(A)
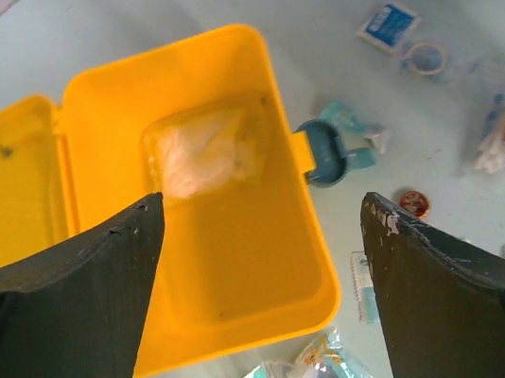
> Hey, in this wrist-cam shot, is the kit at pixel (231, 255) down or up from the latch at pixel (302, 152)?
down
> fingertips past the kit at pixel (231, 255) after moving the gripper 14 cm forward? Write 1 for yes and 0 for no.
1
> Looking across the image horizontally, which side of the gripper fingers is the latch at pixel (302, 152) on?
right
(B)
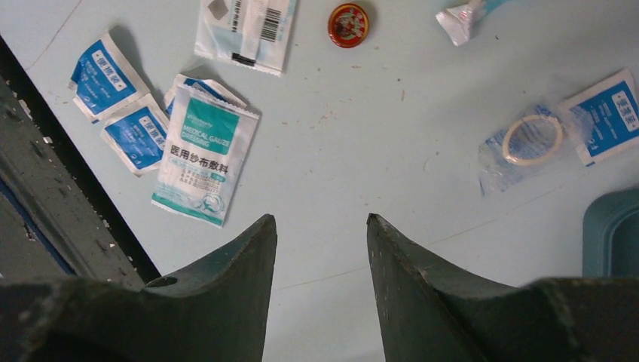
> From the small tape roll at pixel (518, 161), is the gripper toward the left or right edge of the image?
left
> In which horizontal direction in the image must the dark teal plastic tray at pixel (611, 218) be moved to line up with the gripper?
left
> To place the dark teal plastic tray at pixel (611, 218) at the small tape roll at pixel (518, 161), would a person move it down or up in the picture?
up
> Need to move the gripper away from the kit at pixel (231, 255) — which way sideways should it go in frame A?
right
